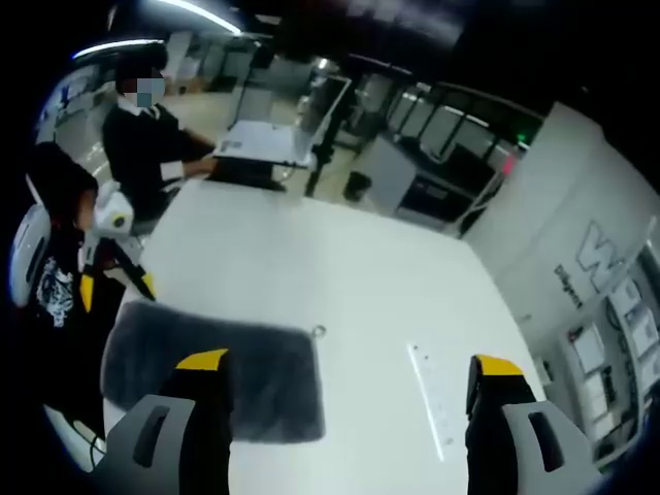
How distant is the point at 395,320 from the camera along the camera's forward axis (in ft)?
1.505

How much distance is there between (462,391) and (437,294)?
28.7 cm

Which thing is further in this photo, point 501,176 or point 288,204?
point 501,176

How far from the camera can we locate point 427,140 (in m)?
4.101

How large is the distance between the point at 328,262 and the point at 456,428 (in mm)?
480

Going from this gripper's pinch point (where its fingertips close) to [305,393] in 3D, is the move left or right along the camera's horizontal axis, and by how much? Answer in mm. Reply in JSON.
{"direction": "left", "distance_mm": 66}

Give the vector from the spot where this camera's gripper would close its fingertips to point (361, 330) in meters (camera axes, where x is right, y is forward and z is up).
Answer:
(0.022, 0.280, -0.088)

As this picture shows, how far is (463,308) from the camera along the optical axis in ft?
1.931

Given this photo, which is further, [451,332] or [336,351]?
[451,332]

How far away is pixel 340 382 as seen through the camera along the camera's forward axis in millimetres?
319

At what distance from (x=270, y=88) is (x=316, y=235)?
350.7 centimetres

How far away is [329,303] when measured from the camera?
42.3cm

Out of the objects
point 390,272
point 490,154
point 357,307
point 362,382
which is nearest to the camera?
point 362,382

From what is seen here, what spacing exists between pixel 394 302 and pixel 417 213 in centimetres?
214.2

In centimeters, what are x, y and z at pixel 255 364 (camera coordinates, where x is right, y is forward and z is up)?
(-12.7, 26.7, -15.4)

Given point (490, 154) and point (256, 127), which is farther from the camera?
point (490, 154)

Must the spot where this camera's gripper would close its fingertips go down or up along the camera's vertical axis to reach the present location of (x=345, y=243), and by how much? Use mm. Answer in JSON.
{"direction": "up", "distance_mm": 89}

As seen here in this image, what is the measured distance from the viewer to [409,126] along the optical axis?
453.8cm

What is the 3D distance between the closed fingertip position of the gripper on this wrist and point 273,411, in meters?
0.212

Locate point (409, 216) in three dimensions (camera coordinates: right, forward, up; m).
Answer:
(0.757, 2.424, 0.472)

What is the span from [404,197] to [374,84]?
3.725 metres

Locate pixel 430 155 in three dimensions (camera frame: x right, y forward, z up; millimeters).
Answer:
(1223, 2701, 1444)

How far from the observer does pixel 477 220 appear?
8.061ft

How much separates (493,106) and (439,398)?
447.1cm

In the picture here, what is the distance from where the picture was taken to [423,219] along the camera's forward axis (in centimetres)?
249.6

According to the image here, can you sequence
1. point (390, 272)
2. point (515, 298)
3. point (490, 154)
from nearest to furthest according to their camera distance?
point (390, 272), point (515, 298), point (490, 154)

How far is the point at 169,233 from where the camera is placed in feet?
1.191
